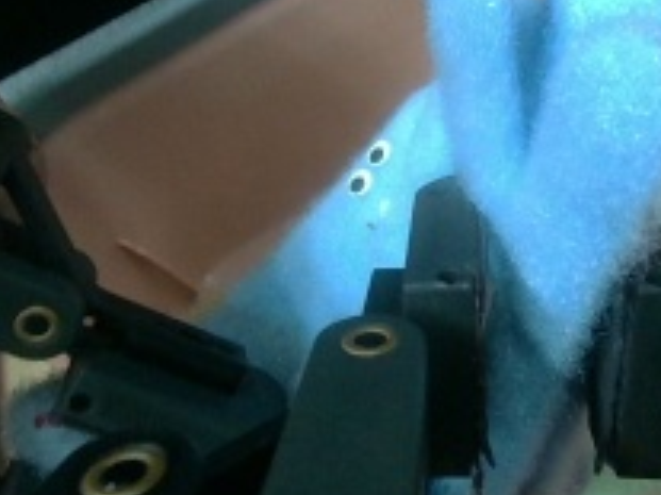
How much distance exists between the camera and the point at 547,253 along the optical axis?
0.079 meters

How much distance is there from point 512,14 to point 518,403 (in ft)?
0.160

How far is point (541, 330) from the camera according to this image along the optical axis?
0.268 ft

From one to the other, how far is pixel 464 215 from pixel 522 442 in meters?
0.029

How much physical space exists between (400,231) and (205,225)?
13.5cm

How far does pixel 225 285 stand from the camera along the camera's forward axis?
247 mm

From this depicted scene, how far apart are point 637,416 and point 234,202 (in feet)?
0.581

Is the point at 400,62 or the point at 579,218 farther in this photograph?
the point at 400,62

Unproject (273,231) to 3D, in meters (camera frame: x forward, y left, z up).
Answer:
(0.248, 0.019, 0.006)

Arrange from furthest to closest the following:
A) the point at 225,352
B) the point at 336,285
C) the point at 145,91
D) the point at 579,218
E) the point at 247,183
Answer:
the point at 247,183 > the point at 145,91 > the point at 336,285 > the point at 225,352 > the point at 579,218

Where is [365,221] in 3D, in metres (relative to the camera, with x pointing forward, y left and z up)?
(0.120, -0.006, 0.004)

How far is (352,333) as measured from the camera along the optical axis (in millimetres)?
73

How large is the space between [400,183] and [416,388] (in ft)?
0.183

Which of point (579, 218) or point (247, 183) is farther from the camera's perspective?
point (247, 183)

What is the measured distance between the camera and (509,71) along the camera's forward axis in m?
0.084

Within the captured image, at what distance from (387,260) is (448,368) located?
4.0 cm

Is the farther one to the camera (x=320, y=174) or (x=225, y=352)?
(x=320, y=174)

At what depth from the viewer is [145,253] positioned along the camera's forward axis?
0.746 feet

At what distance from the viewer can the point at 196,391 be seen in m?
0.096

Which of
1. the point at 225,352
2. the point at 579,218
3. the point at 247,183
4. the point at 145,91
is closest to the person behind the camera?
the point at 579,218

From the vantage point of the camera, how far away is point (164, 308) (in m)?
0.235

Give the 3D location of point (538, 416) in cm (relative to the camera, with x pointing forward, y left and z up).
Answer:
(8.4, -2.6, -2.1)

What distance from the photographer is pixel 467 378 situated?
75 mm
